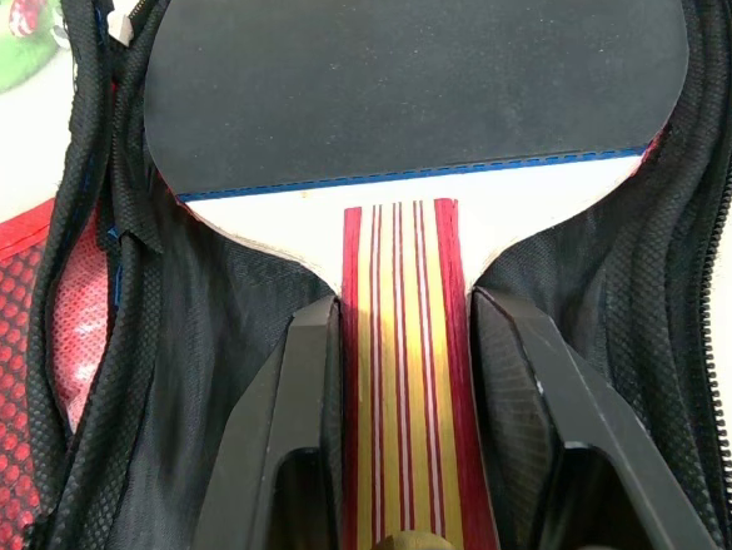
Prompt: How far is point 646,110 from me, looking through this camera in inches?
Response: 4.2 in

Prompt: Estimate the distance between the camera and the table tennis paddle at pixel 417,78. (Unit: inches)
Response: 4.6 in

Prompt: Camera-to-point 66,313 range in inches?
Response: 4.3 in

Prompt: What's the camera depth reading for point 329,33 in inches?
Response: 5.0 in

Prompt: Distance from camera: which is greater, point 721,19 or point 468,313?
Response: point 721,19

